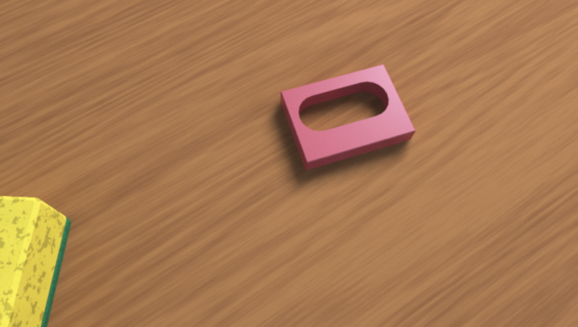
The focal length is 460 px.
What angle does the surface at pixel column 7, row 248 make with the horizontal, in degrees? 0 deg
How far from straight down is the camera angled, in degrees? 23 deg
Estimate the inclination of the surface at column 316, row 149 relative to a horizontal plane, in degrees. 0 deg
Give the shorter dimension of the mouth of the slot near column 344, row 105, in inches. 1.0 inches
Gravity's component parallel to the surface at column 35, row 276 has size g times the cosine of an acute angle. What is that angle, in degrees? 0 deg
